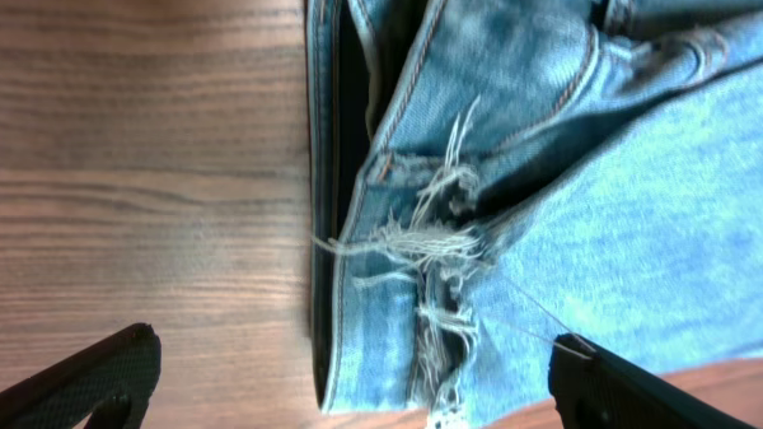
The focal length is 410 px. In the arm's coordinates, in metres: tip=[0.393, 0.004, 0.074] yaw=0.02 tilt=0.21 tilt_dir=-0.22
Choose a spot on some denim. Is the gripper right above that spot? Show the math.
Denim: at (487, 237)
Going straight down, the gripper lands at: (314, 191)
Error right in the picture ~ 0.053 m
Error up in the picture ~ 0.000 m
Picture right, in the arm's axes = (cos(yaw), sin(yaw)) = (cos(0.02), sin(0.02)) = (1.000, 0.020)
Picture up, in the arm's axes = (-sin(yaw), cos(yaw)) = (-0.020, 1.000)
Move = error right * picture right + error up * picture up = 0.053 * (1.000, 0.020) + 0.000 * (-0.020, 1.000) = (0.053, 0.001) m
New position = tip + move = (0.393, 0.004) + (0.053, 0.001) = (0.446, 0.005) m
Length of the move = sqrt(0.053**2 + 0.001**2) = 0.053 m
Lined up (within 0.02 m)? 0.053 >= 0.02, so no
